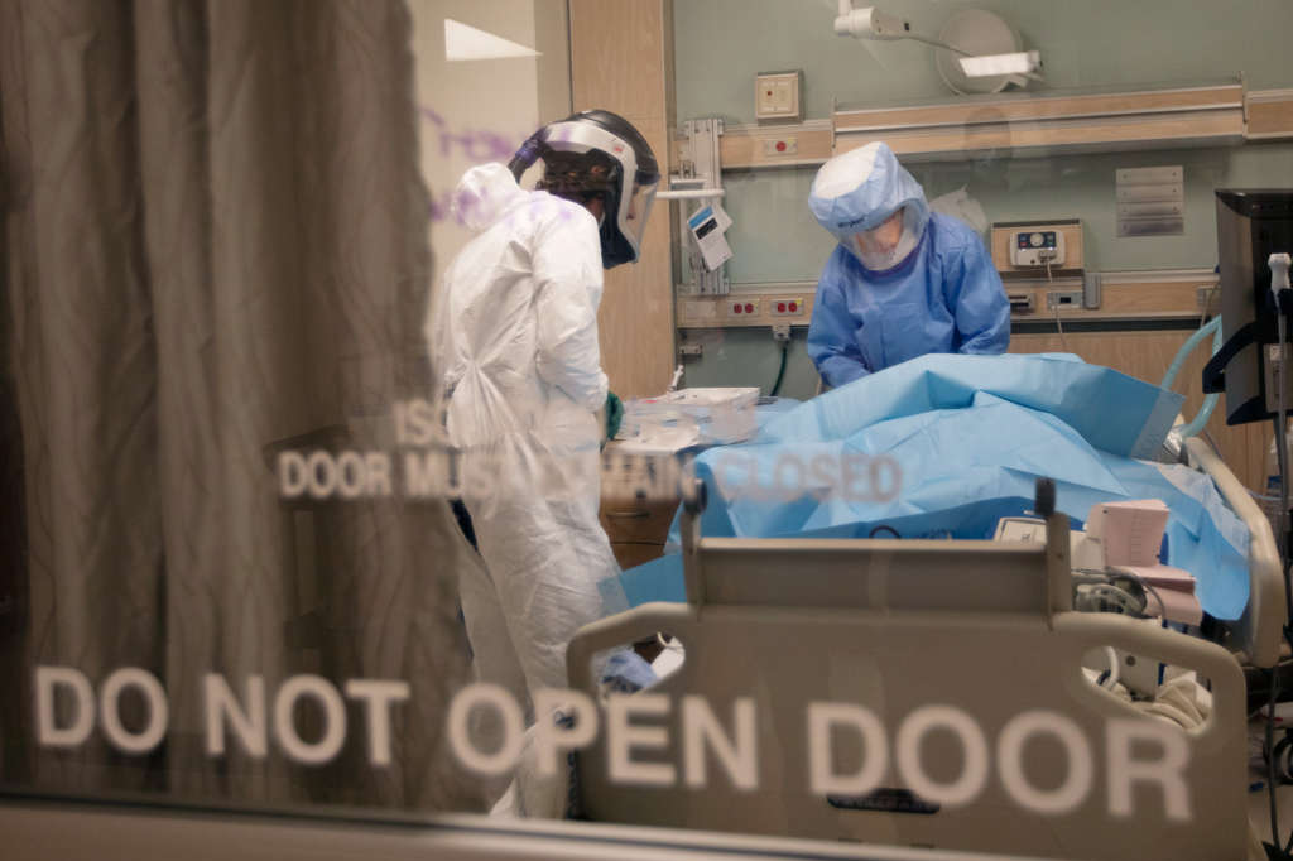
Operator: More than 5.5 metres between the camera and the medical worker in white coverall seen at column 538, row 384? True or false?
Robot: false
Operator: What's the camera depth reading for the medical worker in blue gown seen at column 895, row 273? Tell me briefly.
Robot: Maybe 4.07 metres.
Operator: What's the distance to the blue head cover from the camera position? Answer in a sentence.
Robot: That's 3.87 metres.
